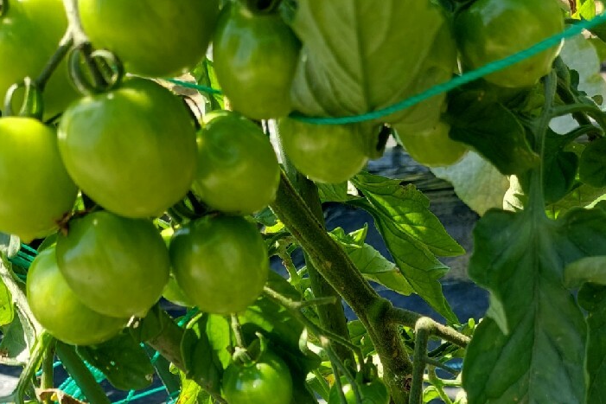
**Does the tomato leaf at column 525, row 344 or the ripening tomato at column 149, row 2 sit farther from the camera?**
The tomato leaf is the farther one.

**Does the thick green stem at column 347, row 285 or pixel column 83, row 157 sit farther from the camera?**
The thick green stem at column 347, row 285 is the farther one.

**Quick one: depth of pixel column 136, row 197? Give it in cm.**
27.1 cm from the camera.

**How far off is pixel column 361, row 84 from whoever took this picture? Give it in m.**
I'd estimate 0.273 m.

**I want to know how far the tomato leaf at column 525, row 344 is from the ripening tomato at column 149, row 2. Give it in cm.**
I get 13.0 cm.

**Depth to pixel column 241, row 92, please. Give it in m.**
Estimated at 0.275 m.

